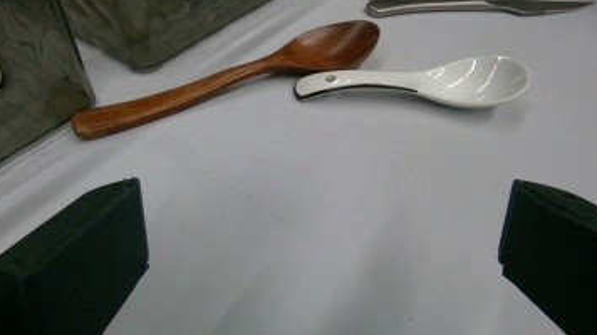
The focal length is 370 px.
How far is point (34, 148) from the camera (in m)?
0.166
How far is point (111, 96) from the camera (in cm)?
19.4
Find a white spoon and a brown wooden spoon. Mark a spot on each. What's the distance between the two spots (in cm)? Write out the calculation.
White spoon: pixel (482, 81), depth: about 21.4 cm
Brown wooden spoon: pixel (336, 46), depth: about 22.2 cm
Difference across the image: about 8.9 cm
Depth difference = 22.2 - 21.4 = 0.8 cm
Straight-line distance = sqrt(difference across the image^2 + depth difference^2) = sqrt(8.9^2 + 0.8^2) = 8.9 cm
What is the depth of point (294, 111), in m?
0.201
